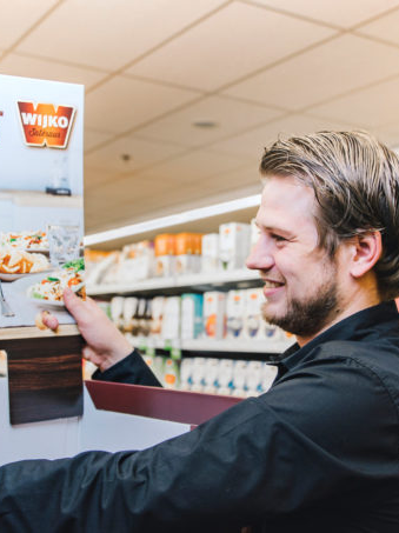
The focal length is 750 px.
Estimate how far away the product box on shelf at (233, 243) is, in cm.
373.8
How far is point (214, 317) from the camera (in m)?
3.883
